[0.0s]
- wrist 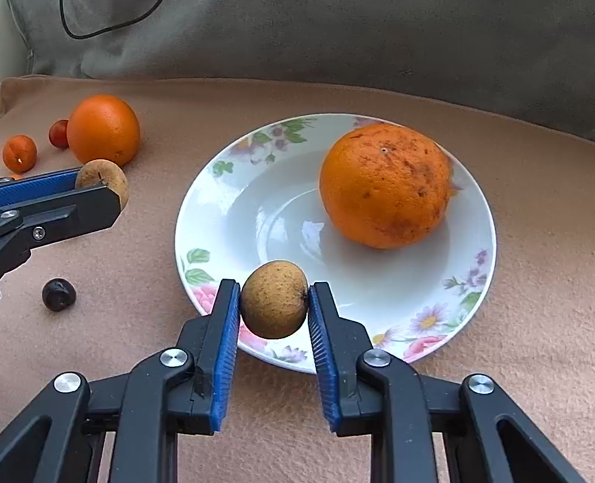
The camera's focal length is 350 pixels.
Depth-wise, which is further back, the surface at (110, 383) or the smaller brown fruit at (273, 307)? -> The smaller brown fruit at (273, 307).
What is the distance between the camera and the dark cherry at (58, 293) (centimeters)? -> 18.4 cm.
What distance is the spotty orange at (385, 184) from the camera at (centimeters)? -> 16.3 cm.
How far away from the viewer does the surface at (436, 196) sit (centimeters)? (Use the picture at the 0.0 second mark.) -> 16.8 cm.
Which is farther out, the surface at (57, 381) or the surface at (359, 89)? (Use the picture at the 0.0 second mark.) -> The surface at (359, 89).
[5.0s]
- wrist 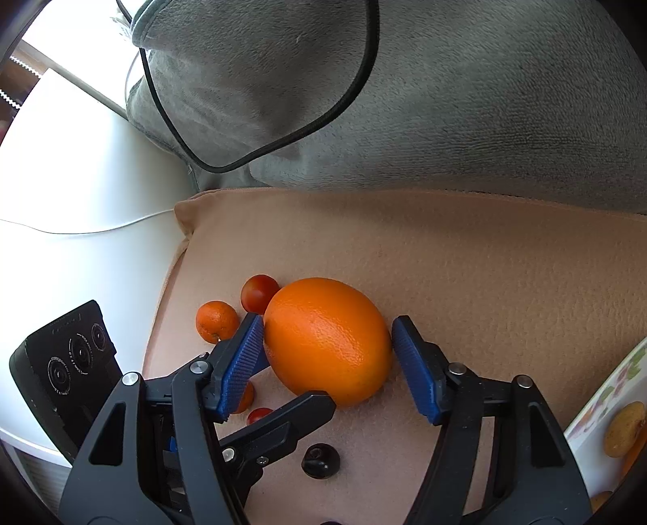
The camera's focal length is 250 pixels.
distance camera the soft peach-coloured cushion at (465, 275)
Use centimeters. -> 12.0 cm.
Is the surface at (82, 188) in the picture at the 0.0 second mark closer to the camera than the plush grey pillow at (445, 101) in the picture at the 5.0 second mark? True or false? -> False.
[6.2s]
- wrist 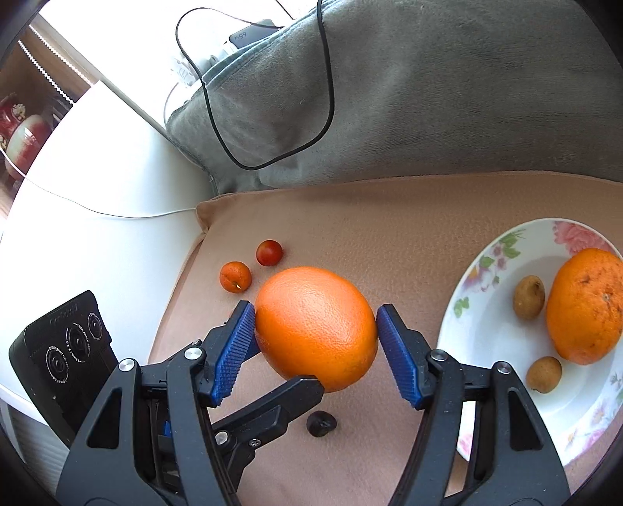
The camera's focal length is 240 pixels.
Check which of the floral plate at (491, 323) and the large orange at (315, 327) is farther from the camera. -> The floral plate.
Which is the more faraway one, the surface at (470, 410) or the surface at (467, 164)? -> The surface at (467, 164).
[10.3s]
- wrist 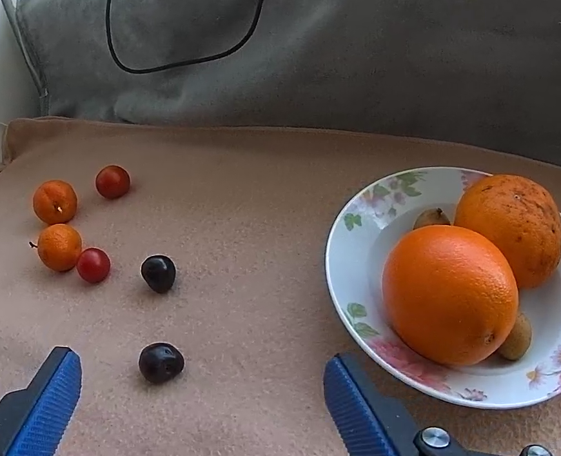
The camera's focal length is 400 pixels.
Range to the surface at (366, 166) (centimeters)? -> 32.3 cm.
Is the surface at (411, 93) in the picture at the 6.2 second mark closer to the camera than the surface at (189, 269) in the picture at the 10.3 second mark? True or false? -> True.
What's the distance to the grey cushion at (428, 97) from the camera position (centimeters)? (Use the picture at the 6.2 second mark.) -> 12.7 cm.
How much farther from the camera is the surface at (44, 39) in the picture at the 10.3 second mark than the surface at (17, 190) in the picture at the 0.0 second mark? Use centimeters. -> 25.9 cm.
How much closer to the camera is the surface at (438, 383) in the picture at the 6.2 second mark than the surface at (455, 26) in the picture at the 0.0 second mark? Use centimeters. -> 14.3 cm.
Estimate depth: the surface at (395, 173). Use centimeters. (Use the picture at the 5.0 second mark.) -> 12.0 cm.
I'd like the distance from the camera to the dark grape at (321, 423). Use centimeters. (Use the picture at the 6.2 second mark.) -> 14.9 cm.
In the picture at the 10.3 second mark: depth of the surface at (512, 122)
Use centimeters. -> 28.5 cm.
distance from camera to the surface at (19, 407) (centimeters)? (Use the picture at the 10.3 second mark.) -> 6.9 cm.
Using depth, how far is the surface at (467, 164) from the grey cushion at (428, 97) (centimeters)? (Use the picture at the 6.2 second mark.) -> 7.4 cm.
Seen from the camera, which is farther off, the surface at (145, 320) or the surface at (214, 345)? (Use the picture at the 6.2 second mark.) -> The surface at (145, 320).
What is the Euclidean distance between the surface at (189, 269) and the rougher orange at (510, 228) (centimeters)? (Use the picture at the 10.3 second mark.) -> 20.1 cm.
